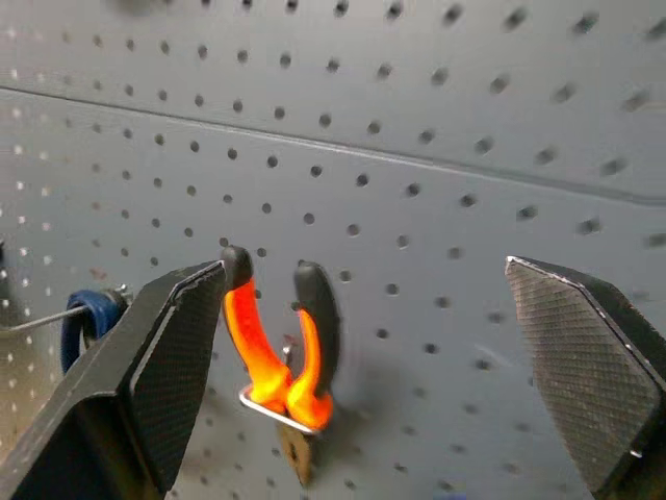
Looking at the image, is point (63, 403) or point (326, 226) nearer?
point (63, 403)

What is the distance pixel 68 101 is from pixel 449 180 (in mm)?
248

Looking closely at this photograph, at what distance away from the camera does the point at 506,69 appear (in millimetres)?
170

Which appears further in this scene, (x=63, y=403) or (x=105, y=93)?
(x=105, y=93)

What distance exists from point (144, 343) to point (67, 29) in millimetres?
279

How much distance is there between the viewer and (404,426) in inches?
8.61

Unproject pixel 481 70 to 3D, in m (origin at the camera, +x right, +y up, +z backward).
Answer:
(0.065, 0.075, -0.174)

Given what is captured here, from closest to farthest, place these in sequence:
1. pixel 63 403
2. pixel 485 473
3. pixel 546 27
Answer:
pixel 63 403 → pixel 546 27 → pixel 485 473

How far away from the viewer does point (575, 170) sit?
0.171 metres

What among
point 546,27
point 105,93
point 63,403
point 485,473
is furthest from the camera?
point 105,93

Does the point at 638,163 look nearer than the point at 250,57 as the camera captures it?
Yes

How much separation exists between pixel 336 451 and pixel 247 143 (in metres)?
0.182

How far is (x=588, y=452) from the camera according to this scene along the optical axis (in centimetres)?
7.3

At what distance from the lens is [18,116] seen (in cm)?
28.6

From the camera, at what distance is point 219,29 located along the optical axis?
217 mm

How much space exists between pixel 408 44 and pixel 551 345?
0.147 m

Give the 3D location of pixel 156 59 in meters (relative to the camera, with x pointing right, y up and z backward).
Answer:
(-0.099, 0.108, -0.236)

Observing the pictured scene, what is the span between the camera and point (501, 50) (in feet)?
0.556

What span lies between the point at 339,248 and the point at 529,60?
0.118 meters

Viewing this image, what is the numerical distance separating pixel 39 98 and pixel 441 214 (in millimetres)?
276

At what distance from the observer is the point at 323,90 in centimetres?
20.1

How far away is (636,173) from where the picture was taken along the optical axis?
0.164 meters

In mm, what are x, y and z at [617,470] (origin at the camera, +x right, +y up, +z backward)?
(48, -37, -67)
